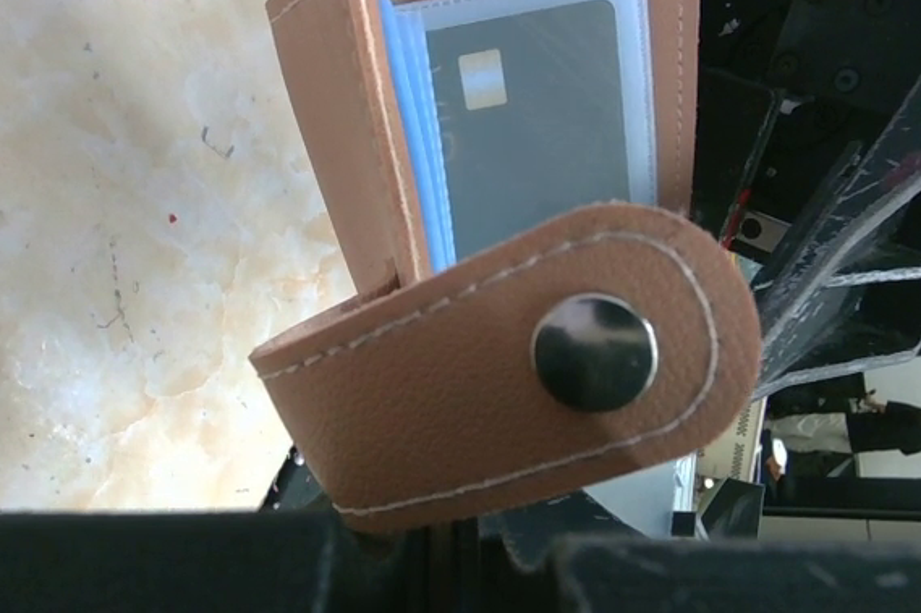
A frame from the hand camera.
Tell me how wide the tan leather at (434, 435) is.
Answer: Around 2.3 cm across.
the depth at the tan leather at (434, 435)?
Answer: About 6.6 cm from the camera.
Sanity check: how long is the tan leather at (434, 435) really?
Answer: Looks like 4.4 cm.
